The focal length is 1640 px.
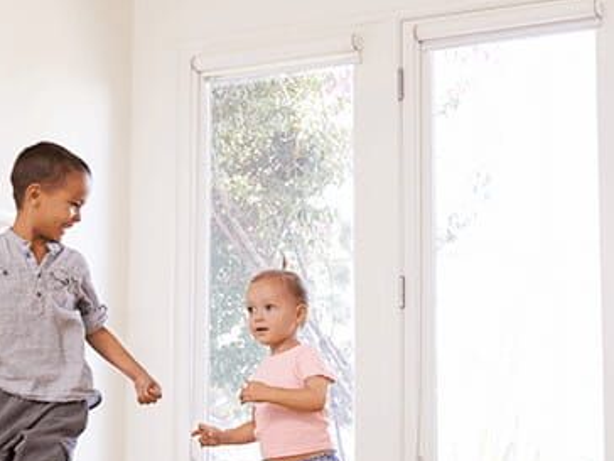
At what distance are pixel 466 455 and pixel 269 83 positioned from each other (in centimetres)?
155

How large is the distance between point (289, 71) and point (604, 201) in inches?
51.0

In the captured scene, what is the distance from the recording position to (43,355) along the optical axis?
373 cm

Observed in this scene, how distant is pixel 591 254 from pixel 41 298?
7.14ft

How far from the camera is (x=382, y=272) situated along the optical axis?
18.1 feet

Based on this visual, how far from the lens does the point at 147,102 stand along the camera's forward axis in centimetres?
605

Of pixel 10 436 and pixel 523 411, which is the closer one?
pixel 10 436

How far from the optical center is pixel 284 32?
19.1 feet

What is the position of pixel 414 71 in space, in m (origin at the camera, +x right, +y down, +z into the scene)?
(0.37, -0.54, 5.60)

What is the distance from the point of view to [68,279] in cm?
384

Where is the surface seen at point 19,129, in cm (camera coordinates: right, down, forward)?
(-92, -32, 537)

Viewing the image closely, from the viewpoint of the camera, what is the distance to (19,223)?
12.5ft

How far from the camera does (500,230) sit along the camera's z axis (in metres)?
5.47

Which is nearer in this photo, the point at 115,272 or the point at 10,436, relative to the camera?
the point at 10,436

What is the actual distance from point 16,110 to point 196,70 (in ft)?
2.75

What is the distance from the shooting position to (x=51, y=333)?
12.3 ft

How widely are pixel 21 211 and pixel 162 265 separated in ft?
6.88

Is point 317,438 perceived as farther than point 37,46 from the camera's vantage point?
No

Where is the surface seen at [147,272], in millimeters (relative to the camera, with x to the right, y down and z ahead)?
(-567, 151, 5906)

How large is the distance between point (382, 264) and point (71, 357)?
1.94 metres

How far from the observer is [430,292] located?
5469mm
